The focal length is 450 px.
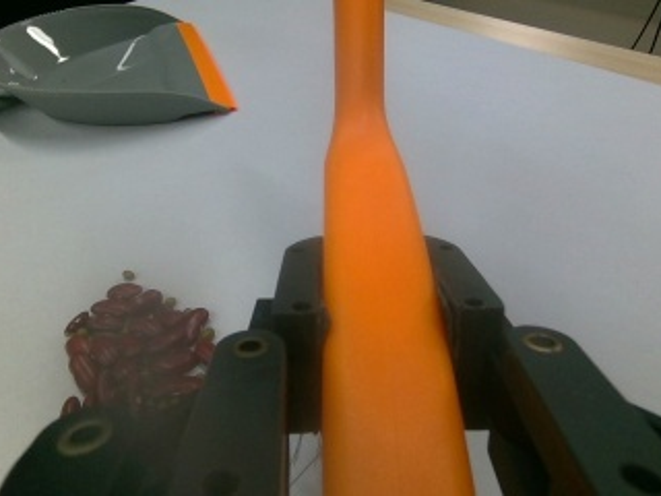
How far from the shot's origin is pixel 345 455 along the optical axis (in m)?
0.064

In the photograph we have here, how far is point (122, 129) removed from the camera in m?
0.284

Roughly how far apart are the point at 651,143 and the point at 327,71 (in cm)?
20.8

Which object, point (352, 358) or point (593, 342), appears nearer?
point (352, 358)

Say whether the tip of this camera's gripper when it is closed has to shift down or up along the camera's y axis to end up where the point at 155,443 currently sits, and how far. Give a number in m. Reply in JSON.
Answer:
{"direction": "down", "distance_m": 0.020}

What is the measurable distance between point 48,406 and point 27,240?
0.096m

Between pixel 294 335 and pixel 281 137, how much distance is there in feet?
0.676

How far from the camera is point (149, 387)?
153mm

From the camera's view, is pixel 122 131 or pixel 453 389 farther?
pixel 122 131

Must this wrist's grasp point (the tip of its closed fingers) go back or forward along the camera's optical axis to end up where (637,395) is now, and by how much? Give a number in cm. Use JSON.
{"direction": "forward", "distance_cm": 3.2}

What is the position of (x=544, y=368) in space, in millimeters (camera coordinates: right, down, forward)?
(30, 17, 63)

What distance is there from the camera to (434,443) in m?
0.064

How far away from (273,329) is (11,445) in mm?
122

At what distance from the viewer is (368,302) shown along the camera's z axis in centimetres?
8.3

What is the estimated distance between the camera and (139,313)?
6.93 inches

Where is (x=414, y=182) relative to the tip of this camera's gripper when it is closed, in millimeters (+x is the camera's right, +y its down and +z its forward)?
(34, -39, 116)

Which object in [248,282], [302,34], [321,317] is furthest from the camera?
[302,34]

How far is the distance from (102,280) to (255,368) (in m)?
0.152

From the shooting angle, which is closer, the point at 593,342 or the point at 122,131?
the point at 593,342

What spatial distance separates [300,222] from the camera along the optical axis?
0.211 metres

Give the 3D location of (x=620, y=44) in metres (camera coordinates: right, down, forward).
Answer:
(0.748, -0.525, 1.152)

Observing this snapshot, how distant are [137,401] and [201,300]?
45 millimetres

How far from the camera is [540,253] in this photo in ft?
0.623

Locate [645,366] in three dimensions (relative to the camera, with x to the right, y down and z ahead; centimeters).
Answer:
(10.6, 4.0, 15.1)

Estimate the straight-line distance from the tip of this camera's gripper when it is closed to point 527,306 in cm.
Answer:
9.0

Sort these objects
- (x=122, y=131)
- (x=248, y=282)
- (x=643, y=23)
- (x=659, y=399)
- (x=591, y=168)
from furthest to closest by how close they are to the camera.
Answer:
(x=643, y=23) > (x=122, y=131) > (x=591, y=168) > (x=248, y=282) > (x=659, y=399)

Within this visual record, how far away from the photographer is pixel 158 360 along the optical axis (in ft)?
0.524
